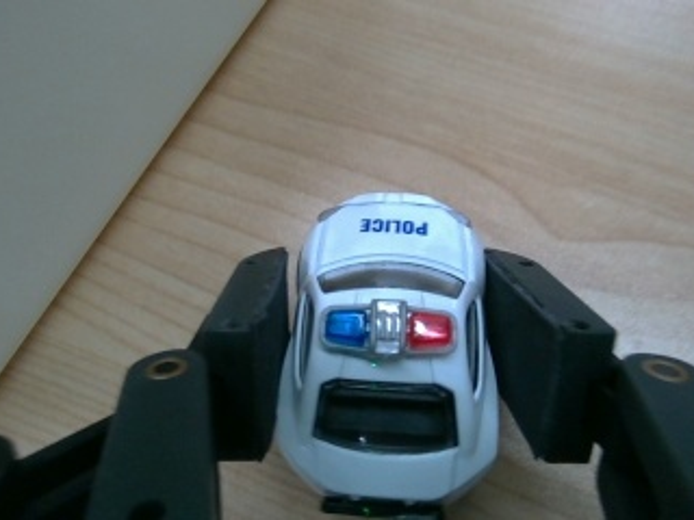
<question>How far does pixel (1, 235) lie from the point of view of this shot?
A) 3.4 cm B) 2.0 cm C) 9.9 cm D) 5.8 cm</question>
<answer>C</answer>
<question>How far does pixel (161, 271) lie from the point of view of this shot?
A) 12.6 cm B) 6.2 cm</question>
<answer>A</answer>
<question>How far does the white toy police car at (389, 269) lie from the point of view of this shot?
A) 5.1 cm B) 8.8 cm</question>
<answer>B</answer>
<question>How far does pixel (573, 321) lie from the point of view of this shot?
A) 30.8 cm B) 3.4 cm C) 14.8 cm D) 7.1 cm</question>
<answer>D</answer>
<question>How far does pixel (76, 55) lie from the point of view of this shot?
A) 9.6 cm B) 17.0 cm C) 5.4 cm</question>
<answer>A</answer>
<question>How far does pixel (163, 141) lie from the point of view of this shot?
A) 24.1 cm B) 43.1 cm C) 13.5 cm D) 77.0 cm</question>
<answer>C</answer>
